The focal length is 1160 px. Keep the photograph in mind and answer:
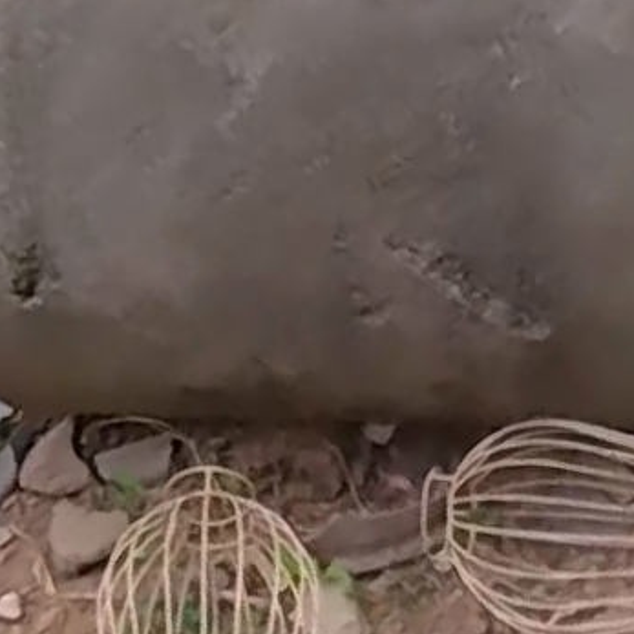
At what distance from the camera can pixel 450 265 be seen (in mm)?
921

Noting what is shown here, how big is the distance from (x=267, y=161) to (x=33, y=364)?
0.311 metres

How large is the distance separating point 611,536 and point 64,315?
513 mm

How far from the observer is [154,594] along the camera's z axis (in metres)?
1.062

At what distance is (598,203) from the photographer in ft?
2.888

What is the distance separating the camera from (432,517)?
42.69 inches

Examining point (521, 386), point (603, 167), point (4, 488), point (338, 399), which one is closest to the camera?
point (603, 167)

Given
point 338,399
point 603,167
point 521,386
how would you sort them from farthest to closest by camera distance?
point 338,399
point 521,386
point 603,167

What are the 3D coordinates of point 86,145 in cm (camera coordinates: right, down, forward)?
(-18.9, -14.1, 94.7)

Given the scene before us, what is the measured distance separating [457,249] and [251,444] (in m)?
0.375

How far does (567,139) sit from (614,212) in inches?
2.62

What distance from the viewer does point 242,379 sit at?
40.70 inches

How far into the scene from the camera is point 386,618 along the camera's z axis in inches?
41.74

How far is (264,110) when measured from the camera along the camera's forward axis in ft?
3.025

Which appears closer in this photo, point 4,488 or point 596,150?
point 596,150

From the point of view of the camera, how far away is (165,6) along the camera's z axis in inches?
37.50

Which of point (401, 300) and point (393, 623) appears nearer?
point (401, 300)

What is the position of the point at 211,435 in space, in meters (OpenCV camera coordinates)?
(-0.108, 0.120, 1.198)

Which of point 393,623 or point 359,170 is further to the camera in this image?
point 393,623

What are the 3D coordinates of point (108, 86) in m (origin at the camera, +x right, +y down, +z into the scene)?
(-0.172, -0.189, 0.946)

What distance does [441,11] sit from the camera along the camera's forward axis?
913 millimetres

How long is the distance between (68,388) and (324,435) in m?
0.261

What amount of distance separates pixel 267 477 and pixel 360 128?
408 mm
